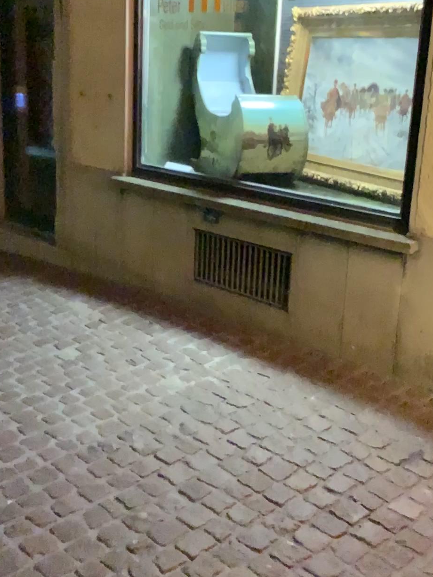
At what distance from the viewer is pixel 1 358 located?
3.57 m

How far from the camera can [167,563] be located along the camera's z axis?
2.21 metres

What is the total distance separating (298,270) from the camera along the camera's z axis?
12.3 ft

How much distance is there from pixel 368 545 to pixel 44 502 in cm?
102

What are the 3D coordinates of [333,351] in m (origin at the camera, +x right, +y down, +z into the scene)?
(0.56, 0.30, 3.65)

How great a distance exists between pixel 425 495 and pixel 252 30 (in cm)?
312

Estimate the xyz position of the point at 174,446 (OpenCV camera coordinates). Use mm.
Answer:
(-155, 580, 2832)

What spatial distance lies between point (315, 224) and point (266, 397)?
2.86 feet

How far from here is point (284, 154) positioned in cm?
408

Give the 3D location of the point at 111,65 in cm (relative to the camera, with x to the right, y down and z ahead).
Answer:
(-62, -131, 434)

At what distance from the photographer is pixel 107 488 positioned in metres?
2.57

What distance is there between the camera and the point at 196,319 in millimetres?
4031

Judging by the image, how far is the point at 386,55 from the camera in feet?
11.3

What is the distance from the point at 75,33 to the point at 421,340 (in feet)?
9.13

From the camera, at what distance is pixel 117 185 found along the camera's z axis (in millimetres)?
4514

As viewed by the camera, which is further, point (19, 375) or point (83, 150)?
point (83, 150)

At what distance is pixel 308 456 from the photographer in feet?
9.09

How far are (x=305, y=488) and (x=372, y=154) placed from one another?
1.97 m

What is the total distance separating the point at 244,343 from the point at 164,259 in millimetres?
907
